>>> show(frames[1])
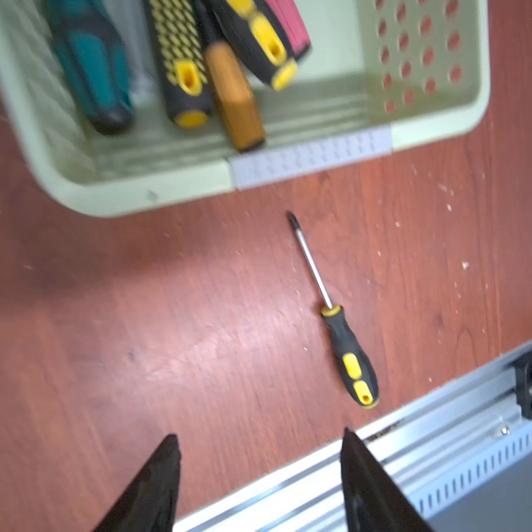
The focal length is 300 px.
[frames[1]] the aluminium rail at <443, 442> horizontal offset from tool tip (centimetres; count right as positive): +18
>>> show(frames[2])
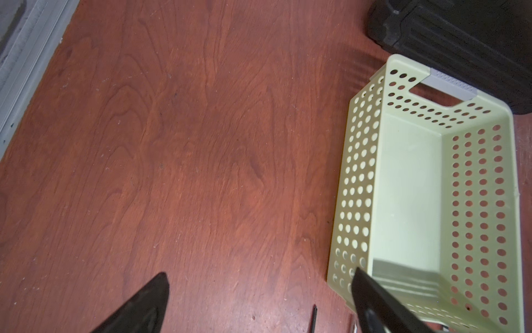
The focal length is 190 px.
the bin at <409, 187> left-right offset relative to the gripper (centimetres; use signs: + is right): +24
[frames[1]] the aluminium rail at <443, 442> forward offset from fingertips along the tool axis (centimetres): 13
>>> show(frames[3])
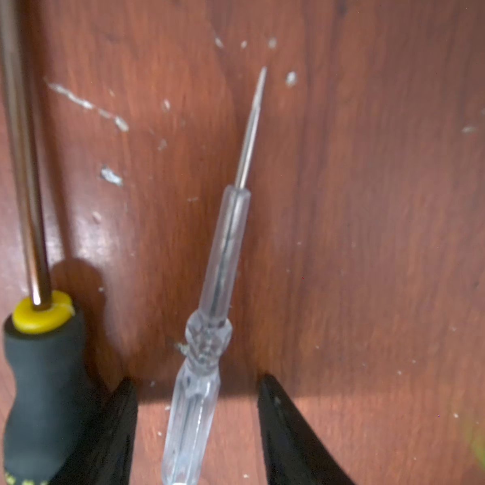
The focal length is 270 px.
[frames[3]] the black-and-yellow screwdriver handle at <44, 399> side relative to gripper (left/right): left
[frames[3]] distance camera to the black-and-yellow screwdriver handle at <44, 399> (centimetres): 7
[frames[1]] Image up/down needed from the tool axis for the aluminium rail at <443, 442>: down
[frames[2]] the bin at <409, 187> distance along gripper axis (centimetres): 19
